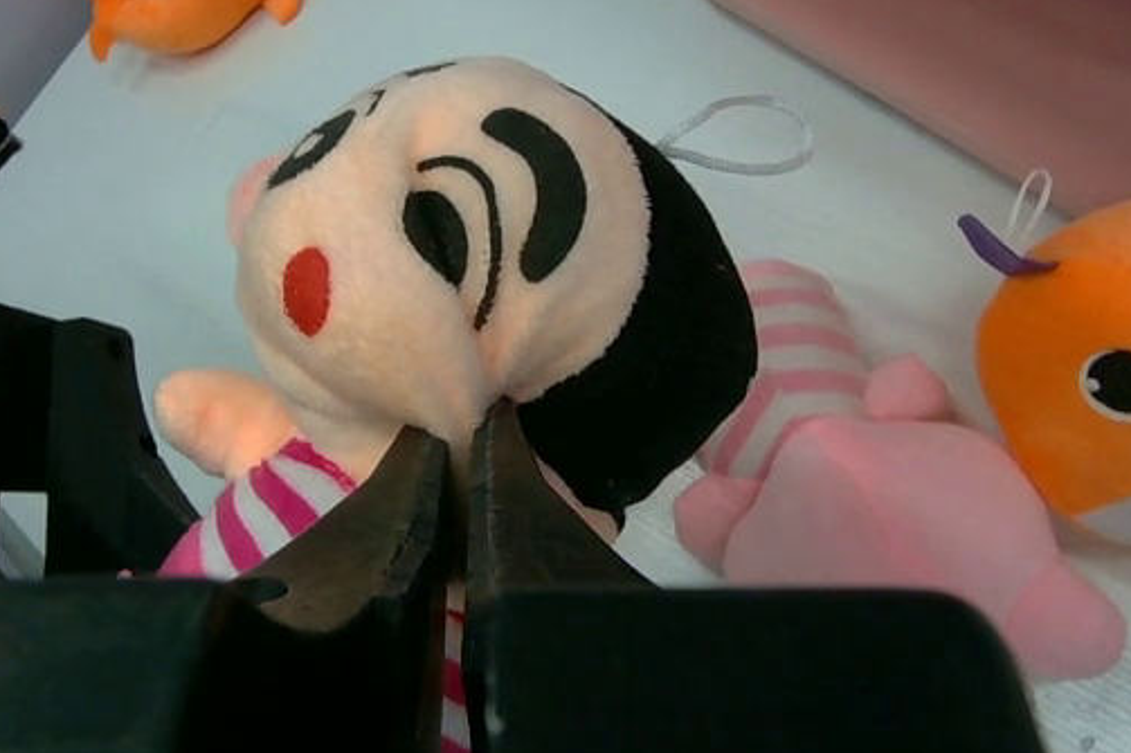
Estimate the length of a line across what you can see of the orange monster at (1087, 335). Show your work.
Real size ≈ 10.6 cm
Edges: (1087, 216), (1087, 524)
Size in pixels = 524 - 216 = 308 px
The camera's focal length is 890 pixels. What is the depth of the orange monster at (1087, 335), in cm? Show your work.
Depth = focal length · real size / size in pixels = 890 · 10.6 / 308 = 30.6 cm
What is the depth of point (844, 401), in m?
0.336
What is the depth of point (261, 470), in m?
0.165
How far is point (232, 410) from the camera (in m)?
0.184
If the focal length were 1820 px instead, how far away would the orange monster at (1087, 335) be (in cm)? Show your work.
Depth = focal length · real size / size in pixels = 1820 · 10.6 / 308 = 62.6 cm
